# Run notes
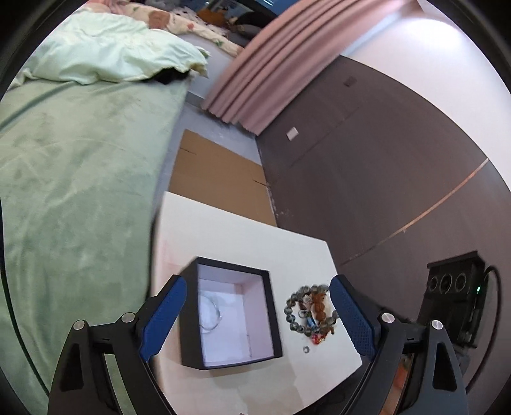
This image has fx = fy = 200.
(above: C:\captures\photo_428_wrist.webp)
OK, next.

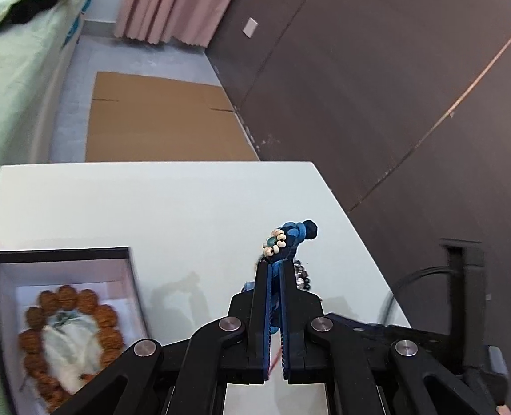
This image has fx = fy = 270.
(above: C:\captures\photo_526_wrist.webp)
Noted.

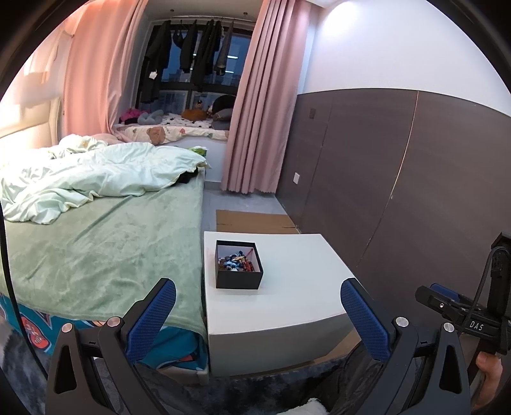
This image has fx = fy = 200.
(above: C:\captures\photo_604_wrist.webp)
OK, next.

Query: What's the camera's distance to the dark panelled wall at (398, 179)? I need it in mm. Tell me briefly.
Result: Depth: 712 millimeters.
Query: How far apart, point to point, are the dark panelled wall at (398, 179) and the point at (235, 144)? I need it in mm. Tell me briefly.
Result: Around 1486 millimeters.
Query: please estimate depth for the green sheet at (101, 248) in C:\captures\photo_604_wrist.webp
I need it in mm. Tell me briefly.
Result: It's roughly 431 millimeters from the lens.
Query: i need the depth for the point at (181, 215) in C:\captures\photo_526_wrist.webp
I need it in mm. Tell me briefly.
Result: Looks like 272 millimeters.
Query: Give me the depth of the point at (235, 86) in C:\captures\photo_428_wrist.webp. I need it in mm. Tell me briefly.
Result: Close to 1252 millimeters.
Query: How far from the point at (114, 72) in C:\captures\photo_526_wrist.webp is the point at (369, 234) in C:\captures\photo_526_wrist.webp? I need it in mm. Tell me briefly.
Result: It comes to 1290 millimeters.
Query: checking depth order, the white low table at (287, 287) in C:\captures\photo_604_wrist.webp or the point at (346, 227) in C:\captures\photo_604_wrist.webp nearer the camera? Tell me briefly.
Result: The white low table at (287, 287) in C:\captures\photo_604_wrist.webp is nearer.
